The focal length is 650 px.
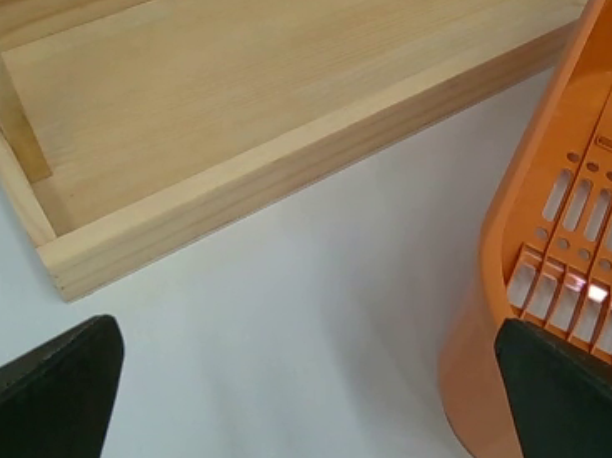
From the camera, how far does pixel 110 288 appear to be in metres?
0.398

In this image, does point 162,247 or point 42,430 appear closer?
point 42,430

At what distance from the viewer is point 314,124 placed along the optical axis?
413 millimetres

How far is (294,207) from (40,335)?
17.6 centimetres

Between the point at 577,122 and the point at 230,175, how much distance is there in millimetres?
266

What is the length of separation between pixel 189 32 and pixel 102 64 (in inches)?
2.94

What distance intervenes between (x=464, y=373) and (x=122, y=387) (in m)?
0.189

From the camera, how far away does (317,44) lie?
21.01 inches

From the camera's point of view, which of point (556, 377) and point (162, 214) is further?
point (162, 214)

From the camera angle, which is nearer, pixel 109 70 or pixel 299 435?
pixel 299 435

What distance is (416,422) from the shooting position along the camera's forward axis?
36.7 cm

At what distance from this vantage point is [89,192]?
1.426ft

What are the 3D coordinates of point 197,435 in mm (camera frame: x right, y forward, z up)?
(-59, 354, -114)

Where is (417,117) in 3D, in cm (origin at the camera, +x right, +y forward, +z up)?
(7.8, 45.7, 7.8)

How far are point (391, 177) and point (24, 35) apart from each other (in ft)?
0.986

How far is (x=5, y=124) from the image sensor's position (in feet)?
1.218

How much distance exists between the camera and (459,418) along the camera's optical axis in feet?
1.139

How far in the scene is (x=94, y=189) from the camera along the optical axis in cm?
43.6

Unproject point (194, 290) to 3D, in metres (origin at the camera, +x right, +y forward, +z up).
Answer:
(-0.068, 0.400, -0.038)

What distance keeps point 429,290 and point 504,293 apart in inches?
6.62

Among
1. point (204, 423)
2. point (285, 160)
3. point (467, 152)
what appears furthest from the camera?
point (467, 152)

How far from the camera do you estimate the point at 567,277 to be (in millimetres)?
411

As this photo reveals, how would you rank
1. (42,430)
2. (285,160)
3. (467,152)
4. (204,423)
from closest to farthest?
(42,430) < (204,423) < (285,160) < (467,152)
